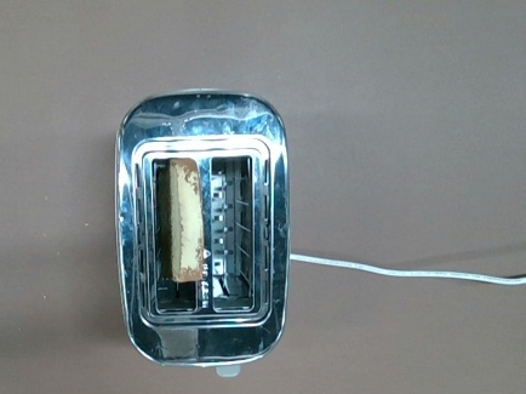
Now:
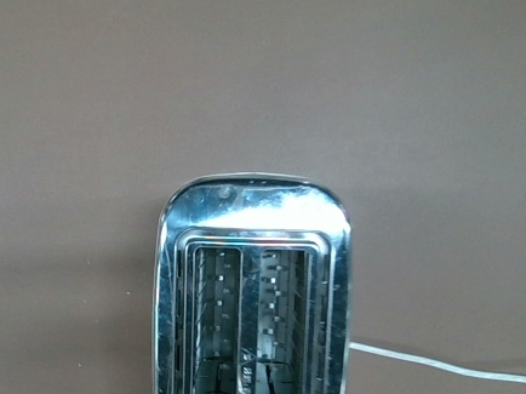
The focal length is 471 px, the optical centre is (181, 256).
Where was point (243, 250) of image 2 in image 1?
[193, 158]
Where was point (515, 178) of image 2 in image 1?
[423, 99]
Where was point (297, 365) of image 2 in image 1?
[246, 265]
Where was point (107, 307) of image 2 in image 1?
[67, 239]
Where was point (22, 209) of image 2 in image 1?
out of view
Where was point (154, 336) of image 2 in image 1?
[118, 243]
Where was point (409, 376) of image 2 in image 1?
[342, 280]
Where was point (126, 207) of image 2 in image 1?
[79, 142]
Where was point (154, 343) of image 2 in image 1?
[119, 249]
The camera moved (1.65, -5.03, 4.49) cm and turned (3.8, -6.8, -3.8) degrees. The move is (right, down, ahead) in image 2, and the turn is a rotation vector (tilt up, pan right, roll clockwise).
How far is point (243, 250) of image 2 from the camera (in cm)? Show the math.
Match in image 1: (193, 158)
Lens distortion: small
Corrected for the turn = (193, 158) rotated by (-3.8, 6.8, 3.8) degrees = (254, 192)
Parallax in y = 192 - 250 = -58 px
Pixels from centre = 192 - 256 = -64 px
Depth = (focal length * move down - pixels from centre * move ahead) / parallax = (471 * (-5.03) - (-64) * 4.49) / (-58) = (-2369.13 - (-287.36)) / (-58) = -2081.77 / (-58) = 35.9 cm
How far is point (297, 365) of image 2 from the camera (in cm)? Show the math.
Match in image 1: (246, 265)
Lens distortion: small
Corrected for the turn = (246, 265) rotated by (-3.8, 6.8, 3.8) degrees = (303, 303)
Parallax in y = 303 - 365 = -62 px
Pixels from centre = 303 - 256 = 47 px
Depth = (focal length * move down - pixels from centre * move ahead) / parallax = (471 * (-5.03) - 47 * 4.49) / (-62) = (-2369.13 - 211.03) / (-62) = -2580.16 / (-62) = 41.6 cm
